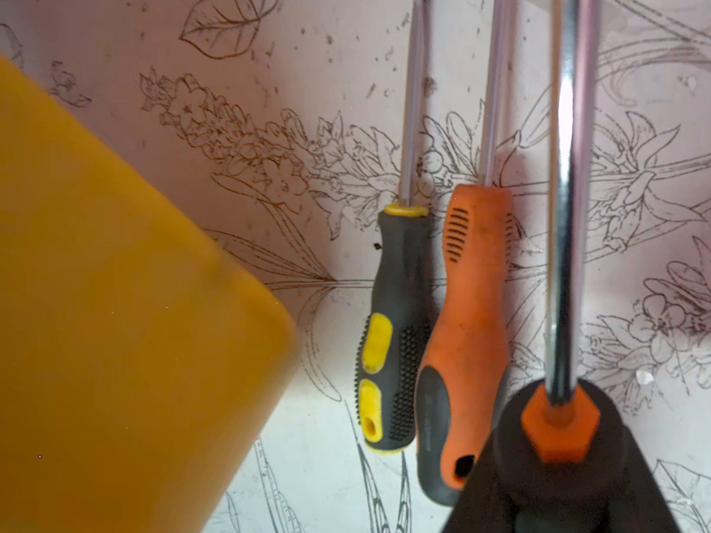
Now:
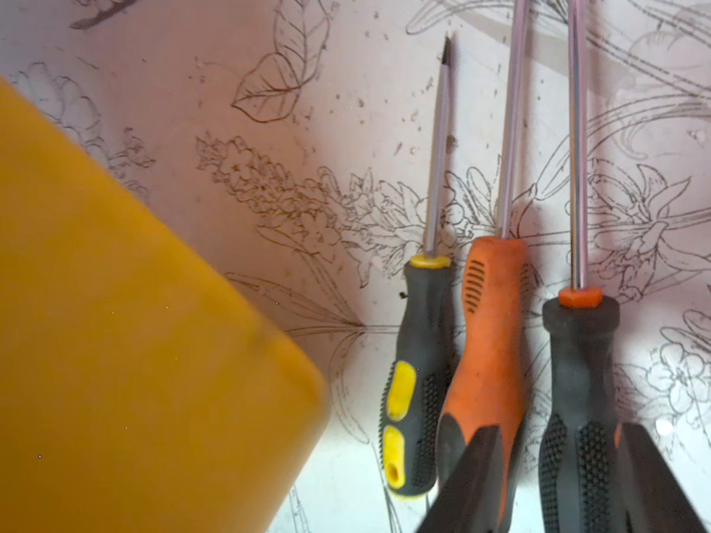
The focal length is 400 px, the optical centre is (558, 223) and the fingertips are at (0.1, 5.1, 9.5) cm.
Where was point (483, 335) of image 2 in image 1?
[466, 284]
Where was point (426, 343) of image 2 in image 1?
[403, 295]
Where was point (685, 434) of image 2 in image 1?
[664, 383]
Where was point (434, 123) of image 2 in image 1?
[408, 63]
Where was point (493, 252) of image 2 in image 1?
[477, 198]
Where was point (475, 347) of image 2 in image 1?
[458, 297]
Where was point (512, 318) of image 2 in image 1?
[496, 268]
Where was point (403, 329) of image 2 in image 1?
[378, 281]
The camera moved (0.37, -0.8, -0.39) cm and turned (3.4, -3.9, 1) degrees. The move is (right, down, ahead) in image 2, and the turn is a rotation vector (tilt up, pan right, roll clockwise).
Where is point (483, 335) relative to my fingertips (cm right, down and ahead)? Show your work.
Same point in image 1: (466, 284)
Lens distortion: small, but non-square pixels can throw off triangulation
Depth ~ 12.9 cm
Right of the camera ~ -2.4 cm
Down from the camera ~ 3.4 cm
From the fingertips = (right, down, depth) - fingertips = (-2.4, 3.4, 12.9) - (0.1, 5.1, 9.5) = (-2.5, -1.7, 3.4) cm
Would closing now pinch that exact spot? no
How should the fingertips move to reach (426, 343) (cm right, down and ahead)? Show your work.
Same point in image 1: (403, 295)
Lens distortion: small, but non-square pixels can throw off triangulation
Depth ~ 14.2 cm
Right of the camera ~ -4.7 cm
Down from the camera ~ 4.0 cm
From the fingertips = (right, down, depth) - fingertips = (-4.7, 4.0, 14.2) - (0.1, 5.1, 9.5) = (-4.8, -1.1, 4.7) cm
Would closing now pinch that exact spot? no
